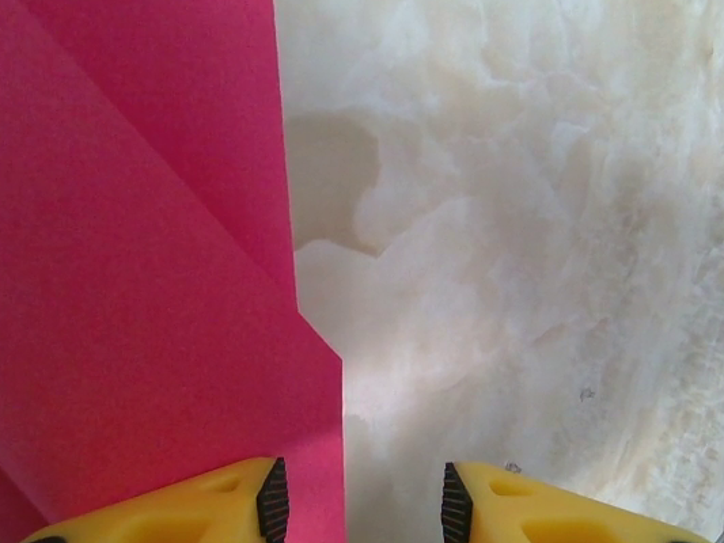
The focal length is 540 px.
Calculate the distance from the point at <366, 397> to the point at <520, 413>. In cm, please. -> It's about 7.6 cm.
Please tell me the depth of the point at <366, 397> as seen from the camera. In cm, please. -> It's roughly 12.0 cm from the lens.
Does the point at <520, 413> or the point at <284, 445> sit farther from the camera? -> The more distant is the point at <520, 413>.
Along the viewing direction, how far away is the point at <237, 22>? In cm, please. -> 8.0 cm from the camera.
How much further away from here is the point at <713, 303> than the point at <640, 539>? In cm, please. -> It's 25.9 cm farther away.
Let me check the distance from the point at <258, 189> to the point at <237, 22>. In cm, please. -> Straight line: 2.5 cm.
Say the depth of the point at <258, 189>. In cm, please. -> 8.8 cm, roughly.
